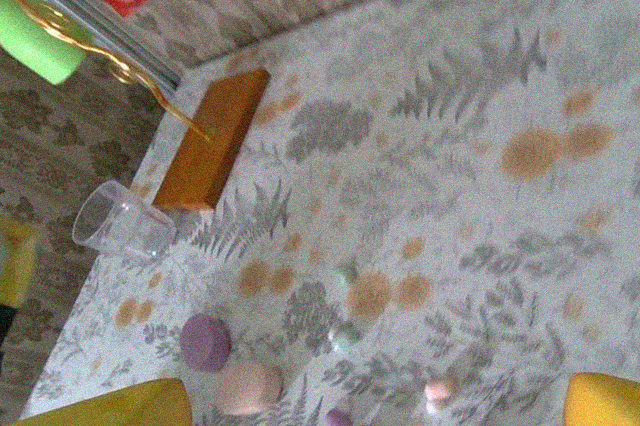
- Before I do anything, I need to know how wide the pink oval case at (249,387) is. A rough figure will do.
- Somewhere near 57 mm.
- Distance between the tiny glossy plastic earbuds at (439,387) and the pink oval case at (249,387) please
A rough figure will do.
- Roughly 165 mm.
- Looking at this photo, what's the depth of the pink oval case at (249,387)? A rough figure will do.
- Close to 383 mm.
